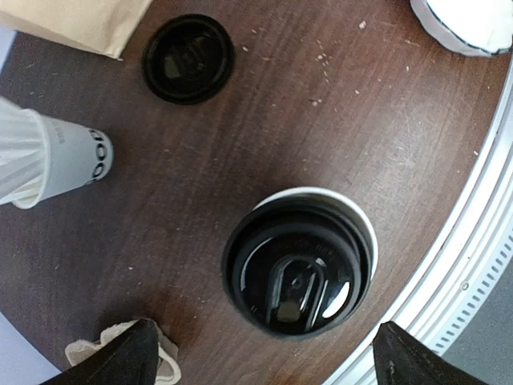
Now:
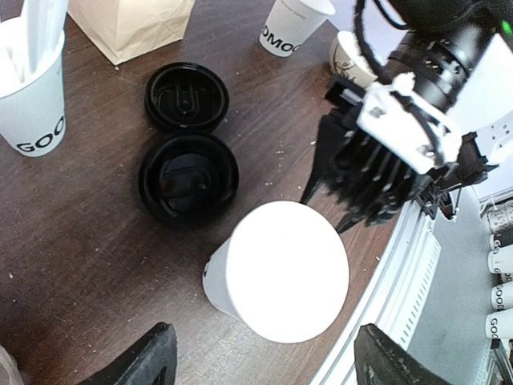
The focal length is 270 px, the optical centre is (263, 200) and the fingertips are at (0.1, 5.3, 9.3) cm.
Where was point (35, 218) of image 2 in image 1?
[126, 222]
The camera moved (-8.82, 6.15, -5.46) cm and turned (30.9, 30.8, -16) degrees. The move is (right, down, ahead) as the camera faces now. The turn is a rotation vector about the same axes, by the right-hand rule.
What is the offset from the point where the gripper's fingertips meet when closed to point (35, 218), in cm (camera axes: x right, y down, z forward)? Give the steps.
In image 1: (126, 222)
Lens distortion: too large to triangulate
Estimated depth: about 18.3 cm
Right of the camera: about -20.6 cm
Down from the camera: about 1.6 cm
From the fingertips = (right, down, depth) - fingertips = (-20.6, 1.6, 18.3) - (0.1, 5.3, 9.3) = (-20.7, -3.7, 9.0) cm
Would the fingertips close on that exact spot? no
